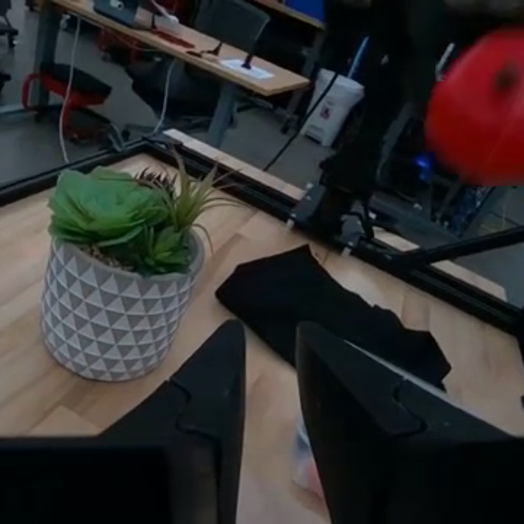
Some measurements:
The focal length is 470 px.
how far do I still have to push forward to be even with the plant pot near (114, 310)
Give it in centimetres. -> ~25.1 cm.
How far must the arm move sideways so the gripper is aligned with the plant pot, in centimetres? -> 10.4 cm to the left.
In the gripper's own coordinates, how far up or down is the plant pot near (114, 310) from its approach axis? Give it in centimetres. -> 11.0 cm down.
